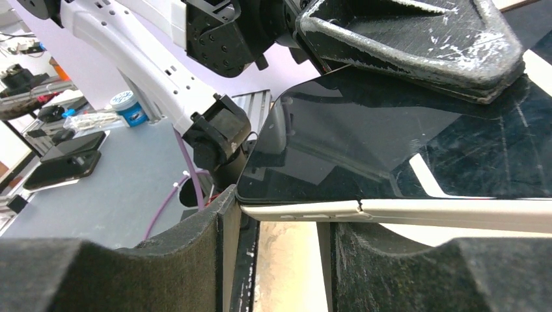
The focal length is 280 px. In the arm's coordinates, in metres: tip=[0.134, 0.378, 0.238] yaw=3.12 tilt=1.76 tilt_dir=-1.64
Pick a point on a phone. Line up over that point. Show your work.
Phone: at (392, 158)
Going straight down, the gripper lands at: (278, 189)
Gap right in the picture: about 0.047 m
Gap up in the picture: about -0.038 m (as if seen from straight overhead; perspective puts the point's pixel above the landing spot)
Picture right, in the arm's axes = (cos(yaw), sin(yaw)) = (cos(3.12), sin(3.12)) = (-1.000, 0.022)
Picture up, in the arm's axes = (-sin(yaw), cos(yaw)) = (-0.022, -1.000)
Move = gap right * picture right + gap up * picture up = 0.047 * (-1.000, 0.022) + (-0.038) * (-0.022, -1.000) = (-0.046, 0.039) m
New position = tip + move = (0.134, 0.378) + (-0.046, 0.039) = (0.088, 0.417) m
Length of the move = sqrt((-0.046)^2 + 0.039^2) = 0.060 m
Lined up already (within 0.02 m)? 0.060 >= 0.02, so no
